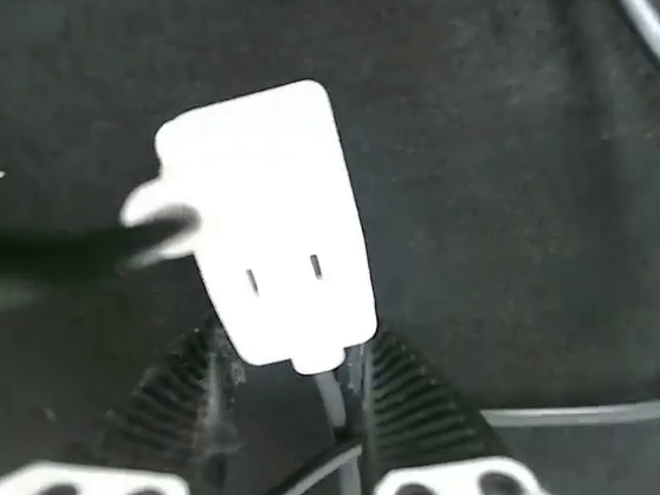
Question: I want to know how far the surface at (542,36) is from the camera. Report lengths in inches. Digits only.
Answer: 4.2

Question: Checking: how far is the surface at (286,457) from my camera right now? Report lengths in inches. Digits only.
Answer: 6.0

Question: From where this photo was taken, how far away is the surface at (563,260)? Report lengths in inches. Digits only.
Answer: 5.1

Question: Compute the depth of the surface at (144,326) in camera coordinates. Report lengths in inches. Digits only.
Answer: 5.2

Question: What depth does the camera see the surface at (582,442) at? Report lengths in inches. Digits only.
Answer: 6.1

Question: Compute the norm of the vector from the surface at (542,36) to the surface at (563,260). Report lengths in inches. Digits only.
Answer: 2.1

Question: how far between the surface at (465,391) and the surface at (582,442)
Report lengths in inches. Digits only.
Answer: 1.6

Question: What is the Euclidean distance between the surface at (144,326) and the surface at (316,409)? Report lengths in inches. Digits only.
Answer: 2.0

